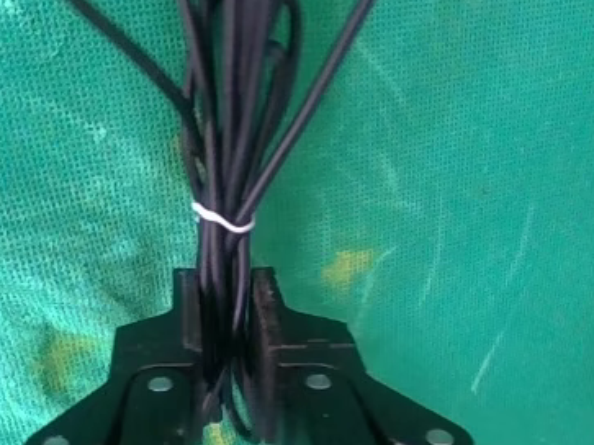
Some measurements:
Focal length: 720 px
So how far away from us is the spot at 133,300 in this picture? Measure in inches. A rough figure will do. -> 6 in
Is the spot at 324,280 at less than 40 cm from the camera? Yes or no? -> Yes
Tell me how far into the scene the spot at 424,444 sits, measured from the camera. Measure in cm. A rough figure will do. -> 10 cm
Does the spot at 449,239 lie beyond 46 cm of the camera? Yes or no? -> No
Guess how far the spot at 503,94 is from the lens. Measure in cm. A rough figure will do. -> 19 cm
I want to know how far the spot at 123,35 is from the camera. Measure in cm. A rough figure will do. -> 14 cm
